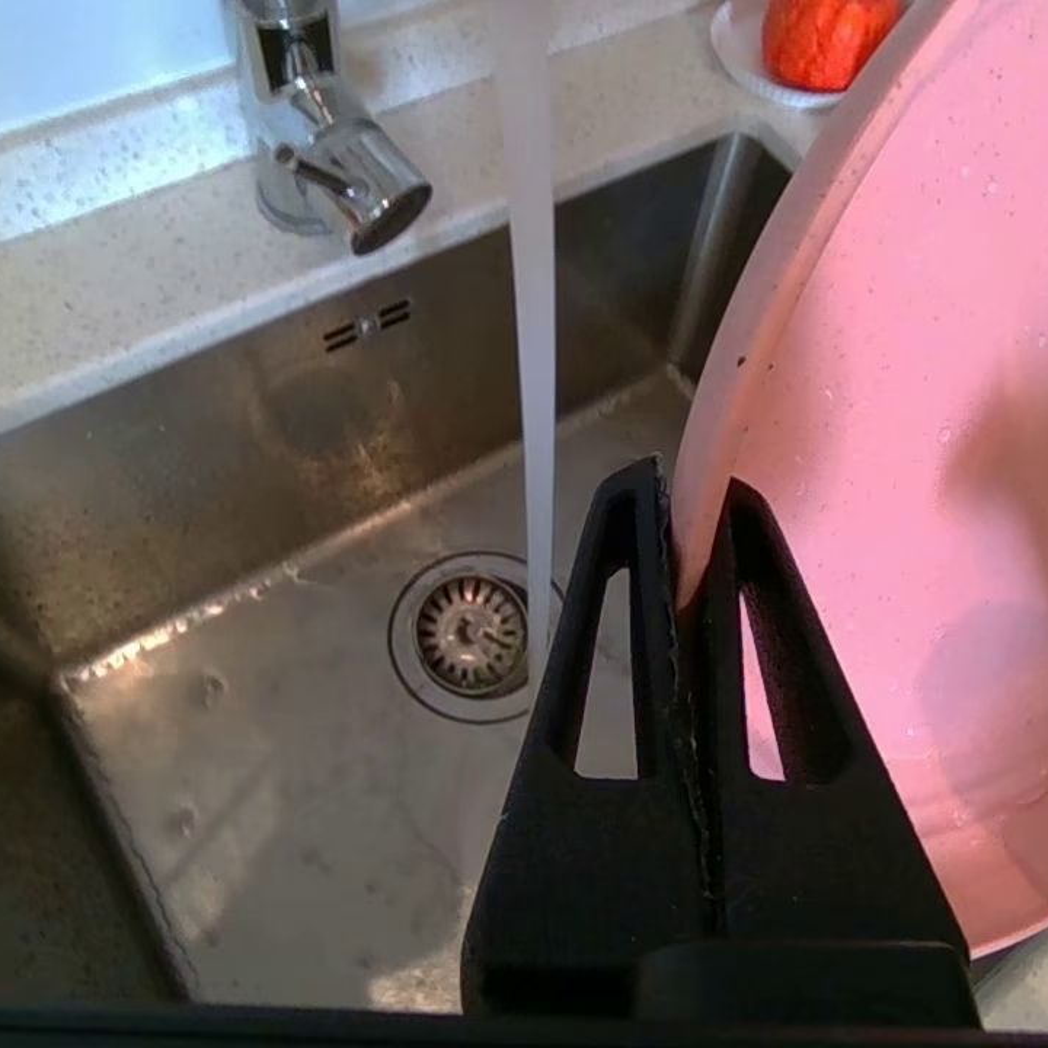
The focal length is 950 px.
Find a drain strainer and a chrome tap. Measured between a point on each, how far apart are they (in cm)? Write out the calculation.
Drain strainer: pixel (460, 613), depth: about 65.0 cm
Chrome tap: pixel (344, 187), depth: about 38.9 cm
Difference across the image: about 19.5 cm
Depth difference = 65.0 - 38.9 = 26.1 cm
Straight-line distance = sqrt(difference across the image^2 + depth difference^2) = sqrt(19.5^2 + 26.1^2) = 32.6 cm
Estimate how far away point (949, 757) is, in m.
0.193
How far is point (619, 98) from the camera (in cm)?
55.2
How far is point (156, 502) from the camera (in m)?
0.520
